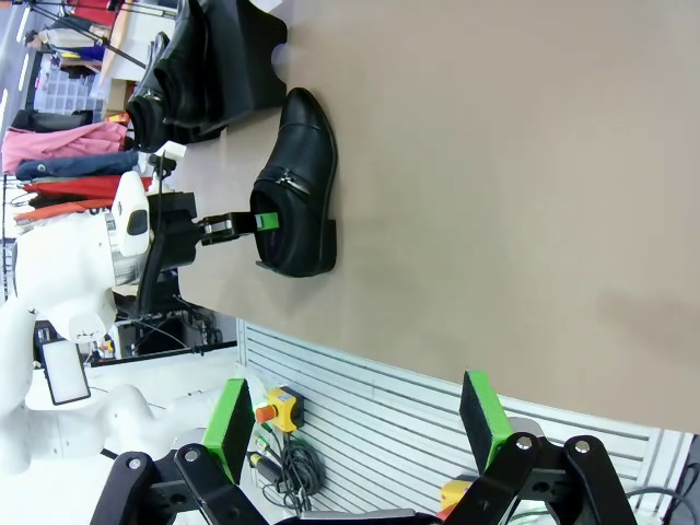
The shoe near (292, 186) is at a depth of 490mm.
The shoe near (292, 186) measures 103mm across.
